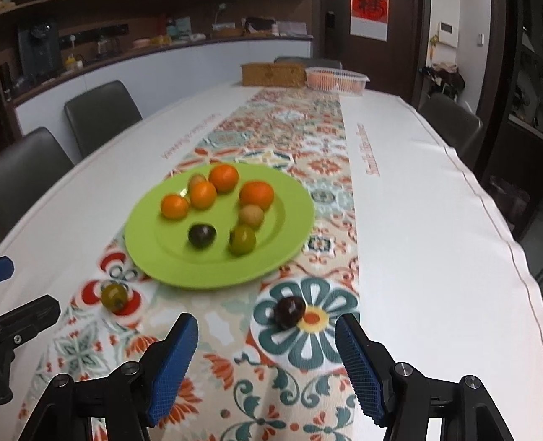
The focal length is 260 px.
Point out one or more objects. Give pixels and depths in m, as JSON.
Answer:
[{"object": "green tomato-like fruit", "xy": [114, 295], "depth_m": 0.199}, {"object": "dark plum", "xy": [201, 235], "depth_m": 0.255}, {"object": "green plate", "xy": [284, 247], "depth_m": 0.248}]

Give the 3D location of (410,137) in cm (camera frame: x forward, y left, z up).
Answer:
(57.3, -35.3, 22.0)

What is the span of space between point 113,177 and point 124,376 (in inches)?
18.12

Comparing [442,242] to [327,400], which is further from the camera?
[442,242]

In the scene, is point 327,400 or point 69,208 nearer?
point 327,400

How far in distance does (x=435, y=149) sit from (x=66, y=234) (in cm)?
77.5

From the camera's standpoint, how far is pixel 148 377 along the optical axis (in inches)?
2.49

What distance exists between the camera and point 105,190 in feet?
1.261

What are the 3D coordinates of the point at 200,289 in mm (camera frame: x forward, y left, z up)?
(233, 67, -64)

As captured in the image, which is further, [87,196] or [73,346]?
[87,196]

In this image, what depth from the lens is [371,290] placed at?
0.755ft

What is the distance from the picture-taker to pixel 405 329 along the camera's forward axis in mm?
195

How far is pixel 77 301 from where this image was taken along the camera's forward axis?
21.2 cm

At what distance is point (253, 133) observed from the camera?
53.7cm

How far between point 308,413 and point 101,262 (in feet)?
0.893

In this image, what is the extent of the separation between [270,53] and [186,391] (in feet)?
6.887

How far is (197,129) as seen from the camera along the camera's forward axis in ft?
1.884

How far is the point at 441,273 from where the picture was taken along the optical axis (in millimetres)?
243
